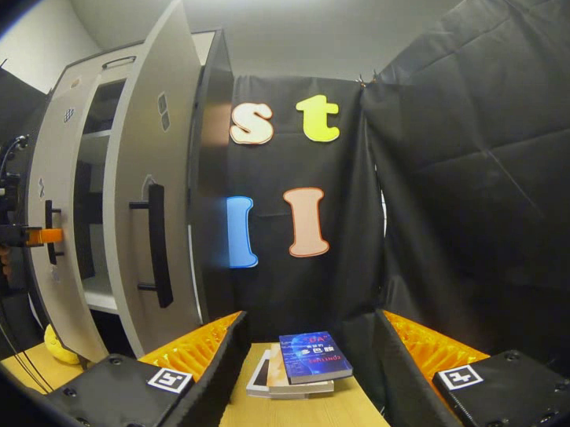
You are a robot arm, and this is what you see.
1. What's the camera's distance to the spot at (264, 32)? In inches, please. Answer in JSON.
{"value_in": 46.4}
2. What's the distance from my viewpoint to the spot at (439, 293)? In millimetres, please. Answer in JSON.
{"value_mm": 688}
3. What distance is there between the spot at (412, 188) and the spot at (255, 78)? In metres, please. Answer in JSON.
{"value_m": 0.980}
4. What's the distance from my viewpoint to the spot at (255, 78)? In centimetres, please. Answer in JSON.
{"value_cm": 113.1}
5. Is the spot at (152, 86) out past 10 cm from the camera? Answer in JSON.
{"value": true}
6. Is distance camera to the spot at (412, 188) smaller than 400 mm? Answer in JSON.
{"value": false}
